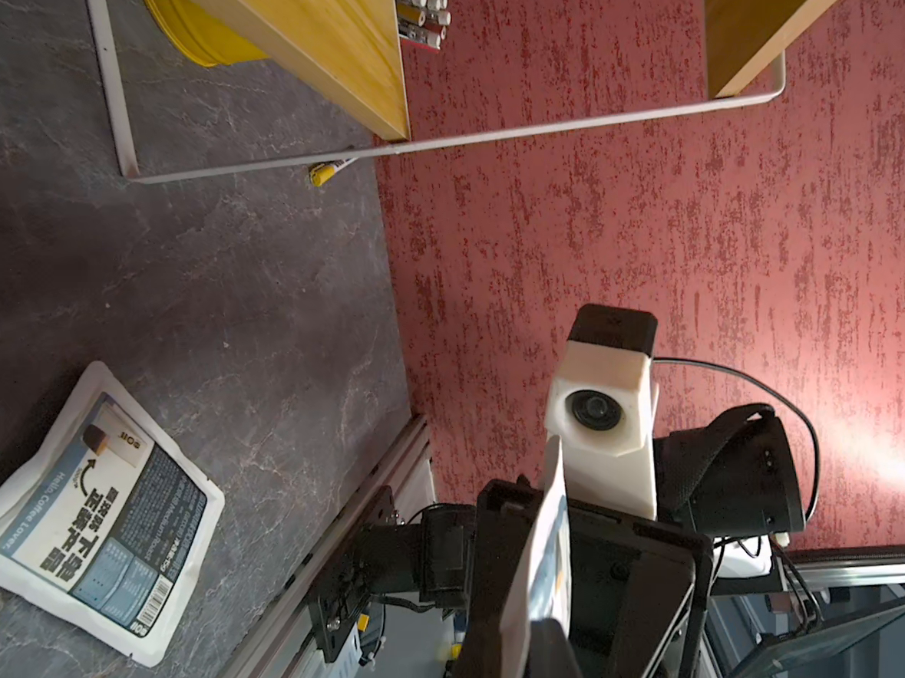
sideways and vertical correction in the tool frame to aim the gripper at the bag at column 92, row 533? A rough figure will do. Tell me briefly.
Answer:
Shift 0.20 m to the left and 0.09 m down.
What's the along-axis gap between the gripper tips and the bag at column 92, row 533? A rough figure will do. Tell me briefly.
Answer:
About 0.12 m, forward only.
